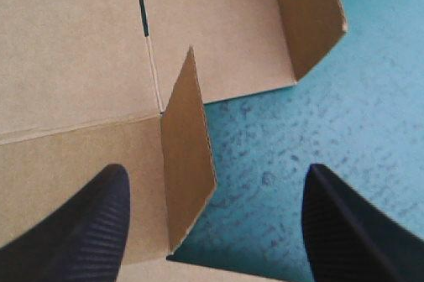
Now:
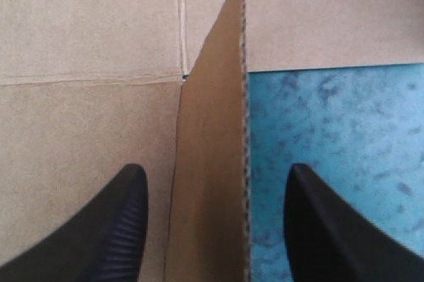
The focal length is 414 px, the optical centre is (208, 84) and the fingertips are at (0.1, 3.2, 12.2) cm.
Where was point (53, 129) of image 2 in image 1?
[82, 157]
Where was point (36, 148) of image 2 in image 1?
[72, 170]
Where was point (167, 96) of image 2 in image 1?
[152, 126]
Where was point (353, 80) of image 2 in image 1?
[258, 101]
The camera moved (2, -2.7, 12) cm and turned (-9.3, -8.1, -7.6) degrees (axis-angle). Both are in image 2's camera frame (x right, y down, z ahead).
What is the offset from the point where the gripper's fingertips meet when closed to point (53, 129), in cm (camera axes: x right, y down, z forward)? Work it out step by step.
Match in image 1: (82, 157)
Lens distortion: small
Without the rotation = (82, 157) rotated by (9.3, 8.1, 7.6) degrees = (141, 75)
Shift in x = 141 - 53 = 88 px
Pixels from centre = 141 - 208 = -67 px
Depth = (focal length * move right - pixels from centre * move ahead) / shift = (414 * 2 - (-67) * 12) / 88 = (828 - (-804)) / 88 = 1632 / 88 = 18.5 cm
Right of the camera = (x - centre x) * depth / focal length = (53 - 208) * 18.5 / 414 = -6.9 cm
Down from the camera = (y - centre y) * depth / focal length = (129 - 84) * 18.5 / 414 = 2.0 cm
From the fingertips = (right, down, depth) - fingertips = (-6.9, 2.0, 18.5) - (0.1, 3.2, 12.2) = (-7.0, -1.2, 6.3) cm
Between the fingers? no
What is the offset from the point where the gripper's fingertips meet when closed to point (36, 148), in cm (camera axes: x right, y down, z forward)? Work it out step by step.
Match in image 1: (72, 170)
Lens distortion: small
Without the rotation = (72, 170) rotated by (9.3, 8.1, 7.6) degrees = (131, 86)
Shift in x = 131 - 36 = 95 px
Pixels from centre = 131 - 208 = -77 px
Depth = (focal length * move right - pixels from centre * move ahead) / shift = (414 * 2 - (-77) * 12) / 95 = (828 - (-924)) / 95 = 1752 / 95 = 18.4 cm
Right of the camera = (x - centre x) * depth / focal length = (36 - 208) * 18.4 / 414 = -7.6 cm
Down from the camera = (y - centre y) * depth / focal length = (148 - 84) * 18.4 / 414 = 2.8 cm
From the fingertips = (right, down, depth) - fingertips = (-7.6, 2.8, 18.4) - (0.1, 3.2, 12.2) = (-7.7, -0.4, 6.2) cm
Between the fingers? no
